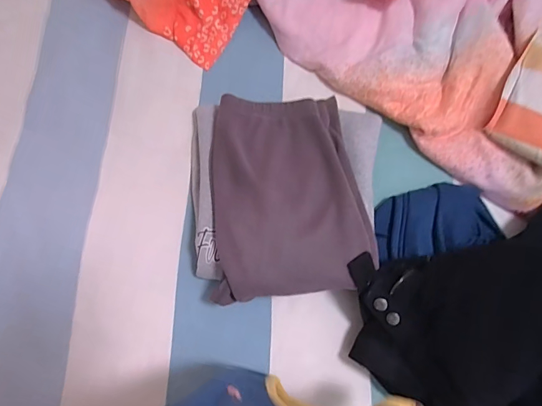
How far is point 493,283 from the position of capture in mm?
533

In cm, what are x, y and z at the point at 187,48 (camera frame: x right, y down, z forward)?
(-15.4, -28.3, 70.3)

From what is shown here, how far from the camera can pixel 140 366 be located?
540mm

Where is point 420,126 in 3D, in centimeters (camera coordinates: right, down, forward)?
(24.4, -12.7, 66.3)

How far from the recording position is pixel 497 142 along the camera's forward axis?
0.650m

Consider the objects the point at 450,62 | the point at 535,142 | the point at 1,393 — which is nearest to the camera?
the point at 1,393

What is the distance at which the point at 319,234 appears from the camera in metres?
0.539

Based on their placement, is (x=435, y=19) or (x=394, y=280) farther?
(x=435, y=19)

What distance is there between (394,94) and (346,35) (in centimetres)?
13.7

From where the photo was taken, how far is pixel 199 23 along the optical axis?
70.6 cm

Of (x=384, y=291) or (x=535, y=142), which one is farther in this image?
(x=535, y=142)

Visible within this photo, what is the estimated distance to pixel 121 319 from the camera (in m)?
0.560

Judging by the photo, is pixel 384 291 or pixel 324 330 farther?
pixel 324 330

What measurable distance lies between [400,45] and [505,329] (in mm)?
475

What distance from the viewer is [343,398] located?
1.916ft

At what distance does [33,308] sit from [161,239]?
0.218 metres

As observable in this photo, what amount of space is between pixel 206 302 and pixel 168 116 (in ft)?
1.095

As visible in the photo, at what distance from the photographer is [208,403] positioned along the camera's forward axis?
39.7cm

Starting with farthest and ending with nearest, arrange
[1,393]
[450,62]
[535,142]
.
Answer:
[450,62] → [535,142] → [1,393]

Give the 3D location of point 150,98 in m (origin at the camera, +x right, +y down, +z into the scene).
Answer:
(-0.219, -0.188, 0.685)

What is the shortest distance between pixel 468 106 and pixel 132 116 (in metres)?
0.570

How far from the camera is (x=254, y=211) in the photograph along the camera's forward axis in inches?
21.47

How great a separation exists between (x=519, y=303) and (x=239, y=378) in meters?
0.370
